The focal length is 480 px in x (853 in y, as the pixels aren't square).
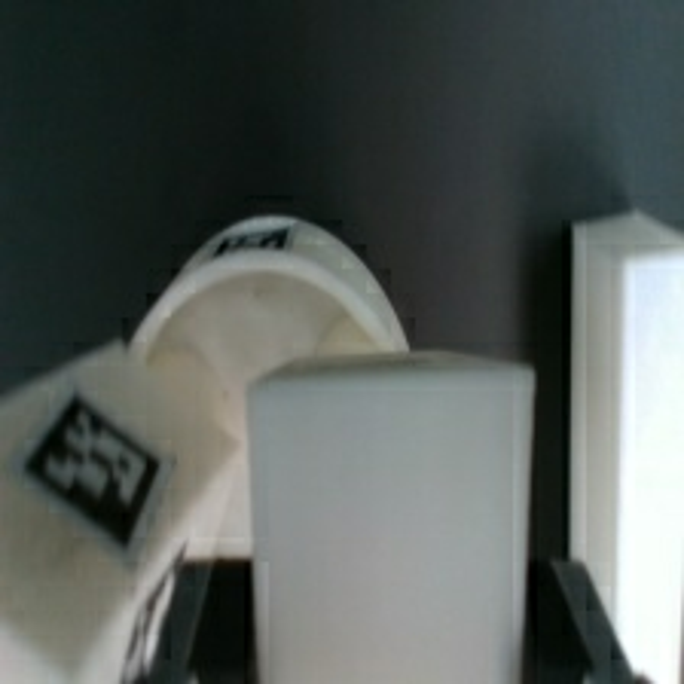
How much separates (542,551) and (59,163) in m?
0.173

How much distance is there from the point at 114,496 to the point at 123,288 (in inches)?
2.67

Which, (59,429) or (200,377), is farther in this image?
(200,377)

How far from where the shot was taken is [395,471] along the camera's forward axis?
0.233 ft

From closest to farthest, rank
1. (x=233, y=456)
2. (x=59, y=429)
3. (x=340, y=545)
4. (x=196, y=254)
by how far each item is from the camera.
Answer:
(x=340, y=545), (x=59, y=429), (x=233, y=456), (x=196, y=254)

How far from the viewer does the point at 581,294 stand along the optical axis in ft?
0.482

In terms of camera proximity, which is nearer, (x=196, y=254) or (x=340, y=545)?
(x=340, y=545)

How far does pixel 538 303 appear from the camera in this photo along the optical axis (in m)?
0.156

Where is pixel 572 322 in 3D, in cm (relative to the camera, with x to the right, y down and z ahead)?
(7.2, -0.3, 15.5)

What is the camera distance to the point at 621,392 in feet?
0.422

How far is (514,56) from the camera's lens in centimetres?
14.3

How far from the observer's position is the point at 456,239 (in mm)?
152

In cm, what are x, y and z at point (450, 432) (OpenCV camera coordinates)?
(1.5, 0.8, 7.2)

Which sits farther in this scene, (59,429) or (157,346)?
(157,346)

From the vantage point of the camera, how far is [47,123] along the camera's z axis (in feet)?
0.472

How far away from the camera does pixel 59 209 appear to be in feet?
0.486

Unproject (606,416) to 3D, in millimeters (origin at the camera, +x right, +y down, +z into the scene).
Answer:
(73, 13, 137)

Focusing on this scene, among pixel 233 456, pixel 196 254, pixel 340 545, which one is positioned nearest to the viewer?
pixel 340 545

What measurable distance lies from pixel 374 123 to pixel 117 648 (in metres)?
0.102

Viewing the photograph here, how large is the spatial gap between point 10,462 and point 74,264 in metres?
0.075

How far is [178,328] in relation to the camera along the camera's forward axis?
14.1 cm

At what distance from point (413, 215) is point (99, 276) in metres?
0.099

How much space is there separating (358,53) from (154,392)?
0.256 feet
